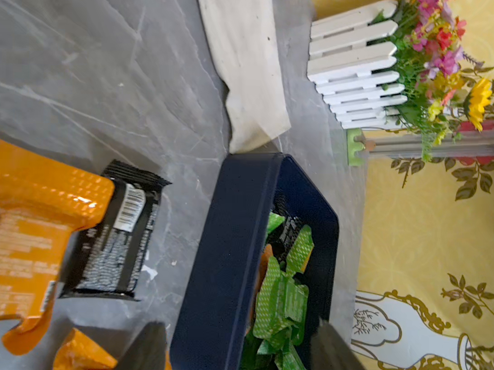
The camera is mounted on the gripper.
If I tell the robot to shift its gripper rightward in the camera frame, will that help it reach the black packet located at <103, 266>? no
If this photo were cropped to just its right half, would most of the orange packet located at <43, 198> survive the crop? no
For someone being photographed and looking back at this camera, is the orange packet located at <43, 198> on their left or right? right
